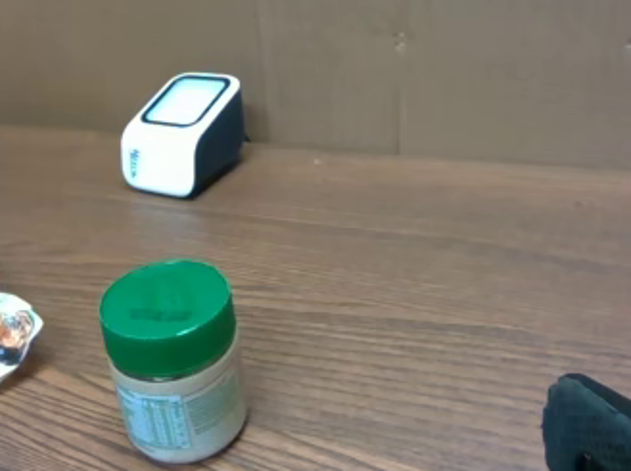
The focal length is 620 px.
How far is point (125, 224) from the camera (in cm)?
56.5
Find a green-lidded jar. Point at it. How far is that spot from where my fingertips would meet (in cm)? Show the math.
Where the fingertips would meet: at (246, 403), depth ≈ 9.5 cm
Green-lidded jar: at (165, 305), depth ≈ 30.5 cm
Forward = object depth − fingertip depth = 30.5 − 9.5 = 21.0 cm
Right of the fingertips ≈ -4.0 cm
Down from the fingertips ≈ 2.9 cm
Distance = √(forward² + right² + down²) = √(21.0² + (-4.0)² + 2.9²) = 21.6 cm
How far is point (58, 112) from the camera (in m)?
0.85
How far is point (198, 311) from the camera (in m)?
0.30
